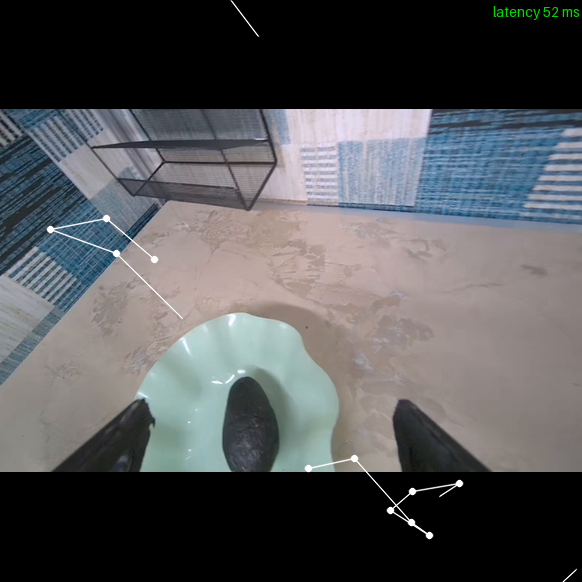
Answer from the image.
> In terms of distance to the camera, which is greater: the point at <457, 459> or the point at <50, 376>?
The point at <50, 376>.
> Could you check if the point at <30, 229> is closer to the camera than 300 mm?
No.
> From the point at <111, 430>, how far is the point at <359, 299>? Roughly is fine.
326 mm.
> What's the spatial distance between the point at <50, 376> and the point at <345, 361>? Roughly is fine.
486 mm.
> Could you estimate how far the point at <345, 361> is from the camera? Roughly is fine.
320 mm.
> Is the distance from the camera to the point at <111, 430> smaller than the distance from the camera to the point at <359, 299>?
Yes.
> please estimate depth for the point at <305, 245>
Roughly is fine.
444 mm.
